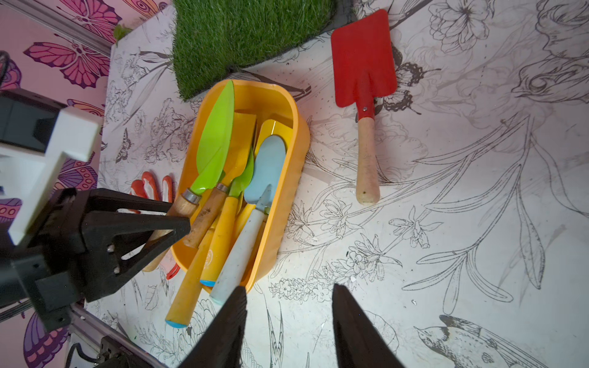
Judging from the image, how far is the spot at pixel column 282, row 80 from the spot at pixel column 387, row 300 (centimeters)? 29.5 cm
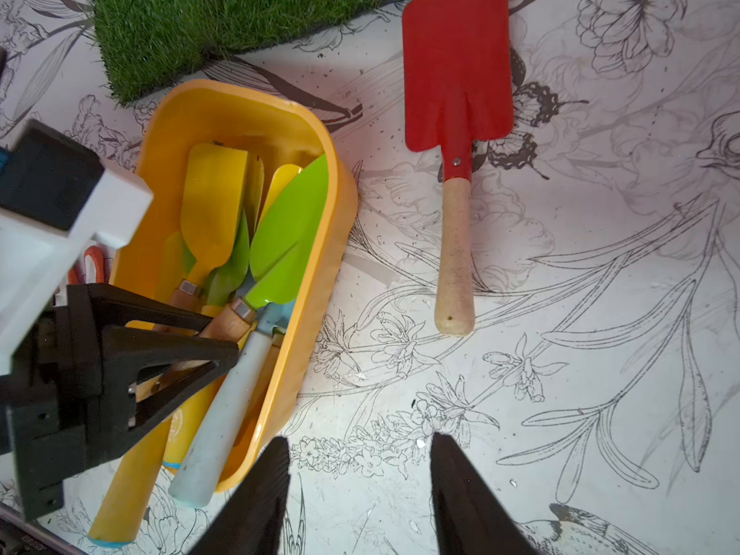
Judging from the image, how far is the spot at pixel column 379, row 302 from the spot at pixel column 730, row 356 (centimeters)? 19.3 cm
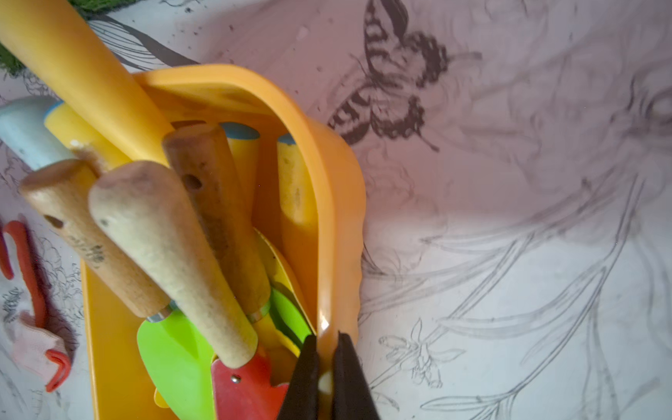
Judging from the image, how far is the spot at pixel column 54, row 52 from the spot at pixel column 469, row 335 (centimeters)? 21.3 cm
